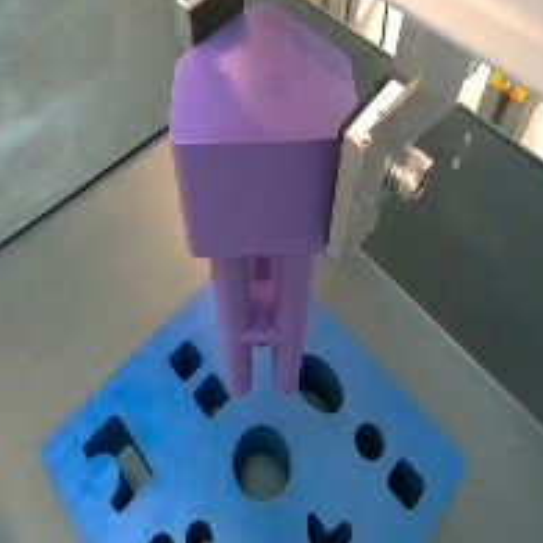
Prompt: Quick one: depth of the spot at (522, 422)? In m, please. Round it.
Response: 0.40 metres

Prompt: please estimate depth for the spot at (9, 184)
In m, please. Round it.
Response: 0.45 metres

Prompt: The spot at (369, 300) or the spot at (297, 70): which one is nearer the camera?
Response: The spot at (297, 70)

Prompt: Distance from camera to the spot at (367, 530): does it exceed 0.1 metres? Reply YES or NO.
Response: YES

